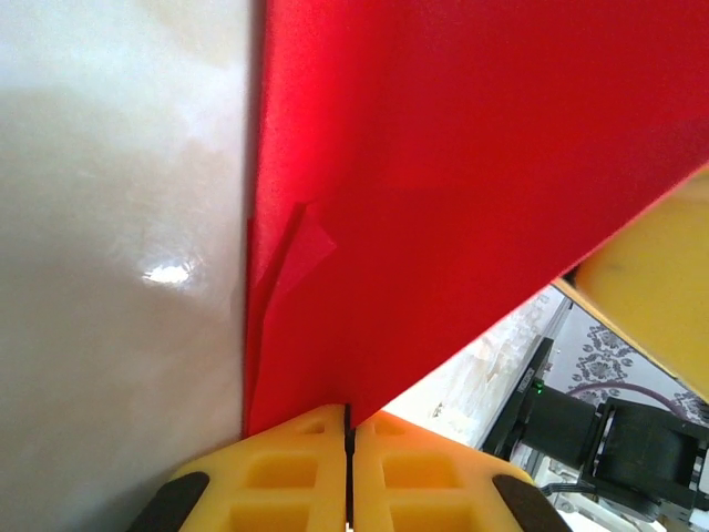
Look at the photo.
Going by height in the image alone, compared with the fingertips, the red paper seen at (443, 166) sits higher.
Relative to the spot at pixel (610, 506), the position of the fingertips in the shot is higher.
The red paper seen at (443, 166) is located 2.3 in from the end effector's fingertips.
